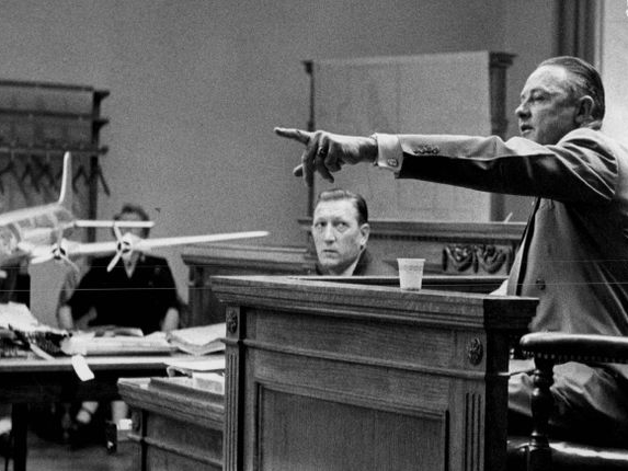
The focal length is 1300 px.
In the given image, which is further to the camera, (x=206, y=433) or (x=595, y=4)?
(x=595, y=4)

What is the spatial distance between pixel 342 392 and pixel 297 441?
19 cm

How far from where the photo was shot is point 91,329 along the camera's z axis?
204 inches

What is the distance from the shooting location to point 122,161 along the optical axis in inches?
361

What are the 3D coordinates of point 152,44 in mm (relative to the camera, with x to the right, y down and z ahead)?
(-1160, -1377, 9395)

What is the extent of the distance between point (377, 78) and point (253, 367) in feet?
19.5

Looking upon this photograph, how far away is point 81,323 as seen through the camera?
515 centimetres

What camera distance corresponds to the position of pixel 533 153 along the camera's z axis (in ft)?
8.73

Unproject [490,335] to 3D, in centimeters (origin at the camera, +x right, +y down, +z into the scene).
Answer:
(30, 17, 223)

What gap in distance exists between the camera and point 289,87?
31.6 feet

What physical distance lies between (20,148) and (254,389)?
6338 millimetres

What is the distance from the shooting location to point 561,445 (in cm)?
267

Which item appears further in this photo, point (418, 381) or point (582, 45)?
point (582, 45)

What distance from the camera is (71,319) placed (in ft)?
15.6

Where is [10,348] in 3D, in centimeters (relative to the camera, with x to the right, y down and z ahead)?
(-101, 38, 436)

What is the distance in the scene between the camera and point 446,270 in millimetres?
6127

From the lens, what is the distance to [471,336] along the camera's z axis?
7.41ft

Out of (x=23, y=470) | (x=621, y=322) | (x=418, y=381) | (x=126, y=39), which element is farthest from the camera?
(x=126, y=39)

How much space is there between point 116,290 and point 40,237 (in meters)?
1.74

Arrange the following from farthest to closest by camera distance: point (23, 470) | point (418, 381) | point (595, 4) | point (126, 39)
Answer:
point (126, 39) → point (595, 4) → point (23, 470) → point (418, 381)

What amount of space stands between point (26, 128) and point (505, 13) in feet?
11.4

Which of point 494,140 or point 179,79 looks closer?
point 494,140

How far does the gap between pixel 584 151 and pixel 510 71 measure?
6.26 metres
